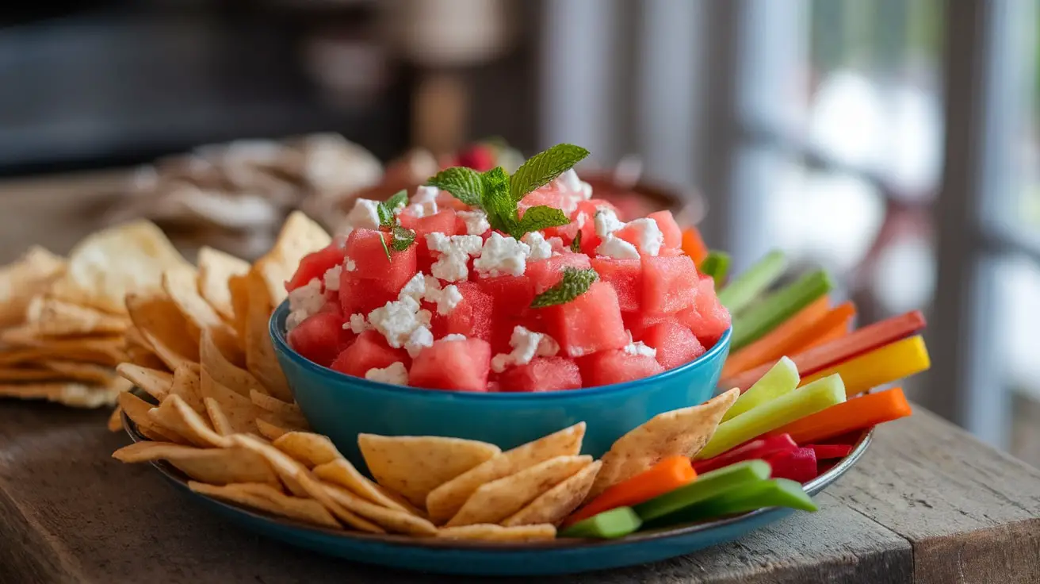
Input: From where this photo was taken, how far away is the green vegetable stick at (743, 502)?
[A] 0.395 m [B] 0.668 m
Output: [B] 0.668 m
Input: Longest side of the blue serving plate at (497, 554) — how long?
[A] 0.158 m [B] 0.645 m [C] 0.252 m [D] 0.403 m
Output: [C] 0.252 m
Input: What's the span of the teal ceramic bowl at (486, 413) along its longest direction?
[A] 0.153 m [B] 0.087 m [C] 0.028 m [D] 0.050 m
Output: [A] 0.153 m
